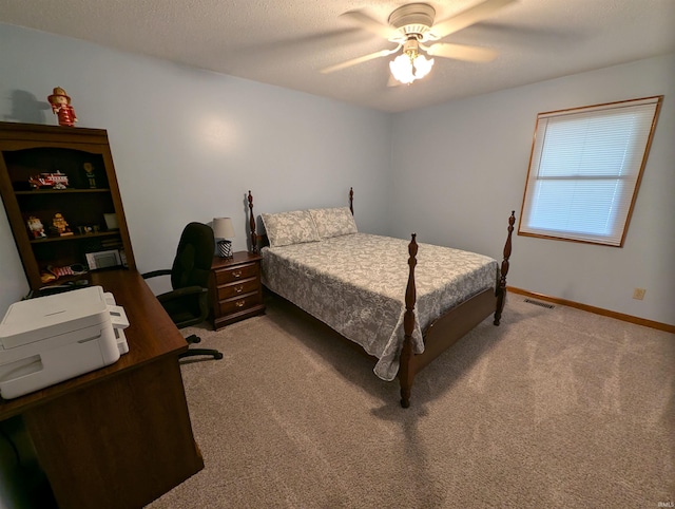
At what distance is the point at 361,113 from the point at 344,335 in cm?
327

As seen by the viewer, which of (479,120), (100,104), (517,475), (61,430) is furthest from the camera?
(479,120)

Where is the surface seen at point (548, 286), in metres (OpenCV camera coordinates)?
(2.52, 0.38, 3.18)

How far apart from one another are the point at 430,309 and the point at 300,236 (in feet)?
6.09

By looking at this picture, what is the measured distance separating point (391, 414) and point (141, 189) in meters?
2.77

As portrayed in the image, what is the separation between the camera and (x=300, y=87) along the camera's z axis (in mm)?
3078

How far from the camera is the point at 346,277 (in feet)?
6.89

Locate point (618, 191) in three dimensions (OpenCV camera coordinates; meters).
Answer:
(2.75, -0.61, 2.62)

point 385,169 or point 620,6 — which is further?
point 385,169

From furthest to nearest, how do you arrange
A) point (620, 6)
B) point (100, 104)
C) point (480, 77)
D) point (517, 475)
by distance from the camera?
point (480, 77)
point (100, 104)
point (620, 6)
point (517, 475)

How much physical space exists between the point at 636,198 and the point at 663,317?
1163 mm

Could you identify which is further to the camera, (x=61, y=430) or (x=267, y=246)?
(x=267, y=246)

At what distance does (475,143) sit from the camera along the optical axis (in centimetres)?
348

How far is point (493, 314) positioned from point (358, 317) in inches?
64.1

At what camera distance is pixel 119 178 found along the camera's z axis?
2340 mm

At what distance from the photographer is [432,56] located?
2.26 m

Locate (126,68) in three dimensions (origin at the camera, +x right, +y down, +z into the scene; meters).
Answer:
(-1.76, -1.55, 2.23)

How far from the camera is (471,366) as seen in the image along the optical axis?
2098mm

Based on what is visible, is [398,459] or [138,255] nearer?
[398,459]

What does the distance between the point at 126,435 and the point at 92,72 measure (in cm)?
262

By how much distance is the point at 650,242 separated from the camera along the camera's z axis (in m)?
2.52

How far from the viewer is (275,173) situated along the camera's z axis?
3258mm

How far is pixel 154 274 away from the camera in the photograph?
2211 mm
